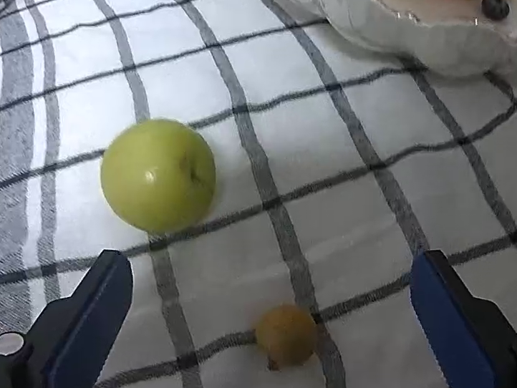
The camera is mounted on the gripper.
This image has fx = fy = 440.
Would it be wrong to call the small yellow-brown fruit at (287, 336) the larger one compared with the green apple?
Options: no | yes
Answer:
yes
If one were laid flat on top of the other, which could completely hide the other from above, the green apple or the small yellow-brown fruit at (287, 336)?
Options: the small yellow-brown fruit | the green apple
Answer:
the green apple
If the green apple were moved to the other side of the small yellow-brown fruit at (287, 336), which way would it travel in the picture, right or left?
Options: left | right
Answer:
right
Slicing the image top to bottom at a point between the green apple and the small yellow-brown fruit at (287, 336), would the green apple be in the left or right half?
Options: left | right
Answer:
left
